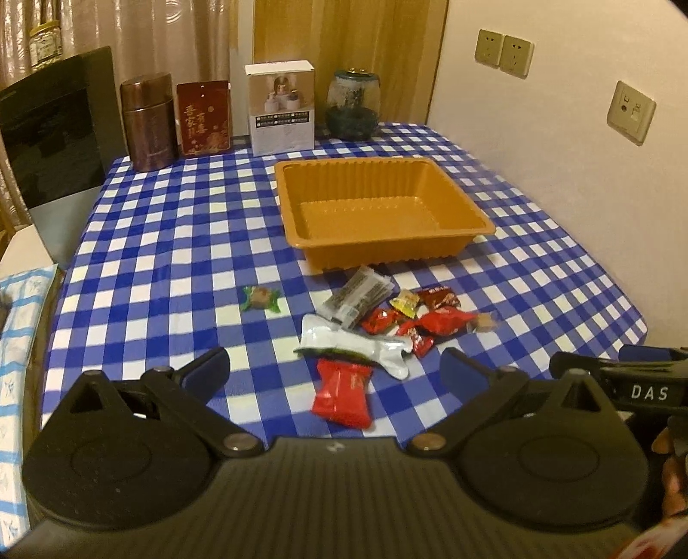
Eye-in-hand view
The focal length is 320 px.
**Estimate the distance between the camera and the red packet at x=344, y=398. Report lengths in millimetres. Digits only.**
256

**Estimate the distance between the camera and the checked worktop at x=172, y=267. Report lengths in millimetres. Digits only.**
380

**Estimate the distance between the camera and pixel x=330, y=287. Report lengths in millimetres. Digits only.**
385

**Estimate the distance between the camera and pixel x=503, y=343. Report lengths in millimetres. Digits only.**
333

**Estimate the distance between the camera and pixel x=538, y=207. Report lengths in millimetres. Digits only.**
583

